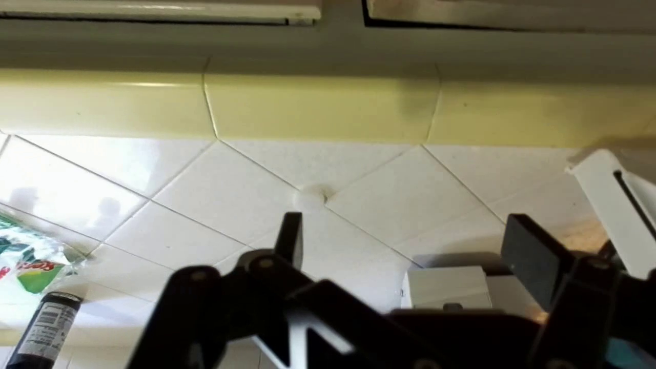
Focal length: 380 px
Q: Is pixel (318, 187) in excess of 27 inches from the lens?
A: no
Q: Is pixel (39, 99) in excess of 15 inches from the lens?
A: no
Q: Is pixel (91, 33) in excess of 8 inches from the lens?
A: yes
Q: Is pixel (124, 142) in excess of 7 inches from the lens?
A: yes
Q: Is pixel (439, 206) in excess of 30 inches from the lens?
A: no
Q: Is pixel (250, 127) in excess of 17 inches from the lens?
A: no
